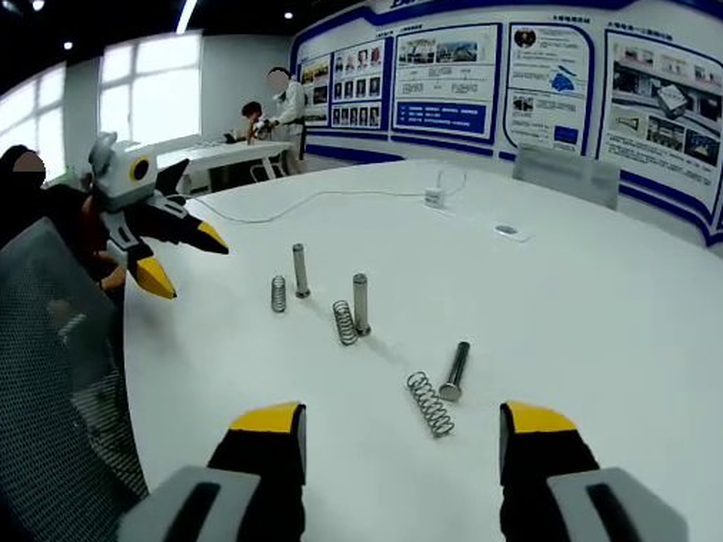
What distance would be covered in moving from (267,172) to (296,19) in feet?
10.749

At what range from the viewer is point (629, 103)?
111.7 centimetres

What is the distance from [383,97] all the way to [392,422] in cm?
330.3

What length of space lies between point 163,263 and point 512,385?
0.486 meters

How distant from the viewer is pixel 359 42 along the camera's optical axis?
2.823 meters

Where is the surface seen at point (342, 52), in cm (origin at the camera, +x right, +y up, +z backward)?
(-34.9, 275.5, -309.8)

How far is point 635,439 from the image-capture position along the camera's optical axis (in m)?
0.130

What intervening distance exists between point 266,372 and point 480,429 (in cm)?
17.0

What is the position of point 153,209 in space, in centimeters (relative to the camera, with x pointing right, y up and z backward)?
(-24.4, 6.8, -28.4)

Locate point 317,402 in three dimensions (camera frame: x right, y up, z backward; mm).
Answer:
(-34, -96, -206)

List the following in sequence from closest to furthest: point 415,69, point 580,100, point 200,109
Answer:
point 580,100, point 415,69, point 200,109

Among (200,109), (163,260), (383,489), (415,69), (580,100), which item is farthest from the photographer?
(200,109)

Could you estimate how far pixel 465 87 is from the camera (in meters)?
2.076

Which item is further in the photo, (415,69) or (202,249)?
(415,69)

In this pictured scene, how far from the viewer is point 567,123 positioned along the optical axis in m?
1.538

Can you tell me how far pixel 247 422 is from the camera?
0.090 metres

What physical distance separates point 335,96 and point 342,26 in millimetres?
1008

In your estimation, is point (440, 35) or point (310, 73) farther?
point (310, 73)

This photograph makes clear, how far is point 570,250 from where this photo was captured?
0.429 m

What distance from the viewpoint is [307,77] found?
3807 millimetres

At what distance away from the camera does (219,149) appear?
2.310 meters

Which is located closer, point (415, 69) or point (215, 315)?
point (215, 315)

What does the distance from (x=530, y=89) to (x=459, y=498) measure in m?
2.394
